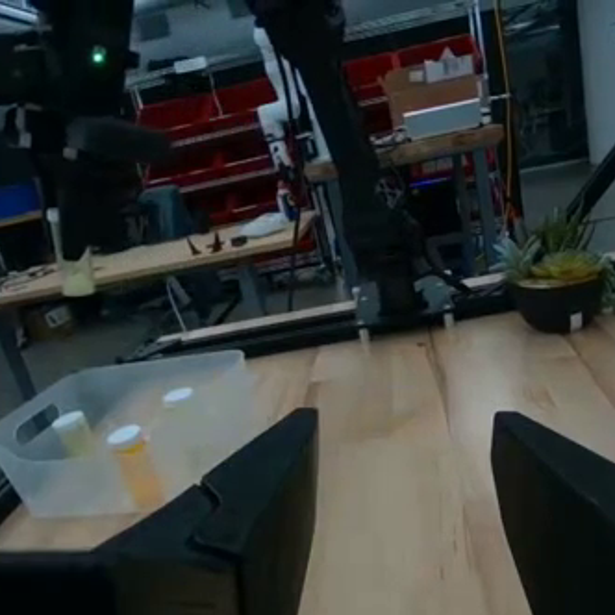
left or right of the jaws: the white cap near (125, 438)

Left.

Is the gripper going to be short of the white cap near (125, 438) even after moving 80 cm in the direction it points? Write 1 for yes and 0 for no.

0

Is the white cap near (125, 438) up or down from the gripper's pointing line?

Down.

